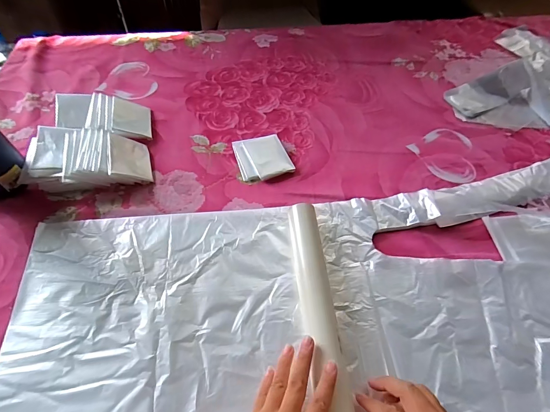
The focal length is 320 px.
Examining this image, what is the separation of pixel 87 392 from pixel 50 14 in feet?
5.252

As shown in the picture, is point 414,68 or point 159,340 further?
point 414,68

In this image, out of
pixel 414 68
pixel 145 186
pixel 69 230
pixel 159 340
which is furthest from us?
pixel 414 68

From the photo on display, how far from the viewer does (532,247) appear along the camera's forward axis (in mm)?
444

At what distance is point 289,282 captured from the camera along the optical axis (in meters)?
0.410

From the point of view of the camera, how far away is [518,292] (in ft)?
1.340

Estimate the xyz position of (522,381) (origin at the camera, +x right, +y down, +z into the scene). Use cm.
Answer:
(27.6, 19.7, 35.4)

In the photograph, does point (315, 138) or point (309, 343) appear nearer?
point (309, 343)

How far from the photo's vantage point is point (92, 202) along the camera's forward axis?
0.472 metres

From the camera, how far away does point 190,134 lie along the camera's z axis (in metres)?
0.558

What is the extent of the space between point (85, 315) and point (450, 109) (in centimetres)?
69.5

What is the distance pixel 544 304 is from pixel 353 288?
238mm

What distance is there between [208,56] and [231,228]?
0.440 m

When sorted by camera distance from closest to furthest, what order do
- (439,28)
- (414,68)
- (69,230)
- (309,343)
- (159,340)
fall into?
1. (309,343)
2. (159,340)
3. (69,230)
4. (414,68)
5. (439,28)

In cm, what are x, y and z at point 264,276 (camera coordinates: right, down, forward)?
(-1.4, 9.2, 41.6)

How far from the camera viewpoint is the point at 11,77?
2.024 feet

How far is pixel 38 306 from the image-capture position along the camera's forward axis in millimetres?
379

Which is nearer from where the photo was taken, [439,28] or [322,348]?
[322,348]

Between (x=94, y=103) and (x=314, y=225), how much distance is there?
42.4 cm

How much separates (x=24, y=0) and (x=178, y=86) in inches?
46.82

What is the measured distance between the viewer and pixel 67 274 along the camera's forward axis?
40.6 centimetres

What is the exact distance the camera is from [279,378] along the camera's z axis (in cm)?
32.5

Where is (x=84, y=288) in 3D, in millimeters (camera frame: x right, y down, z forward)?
(-239, 103, 397)
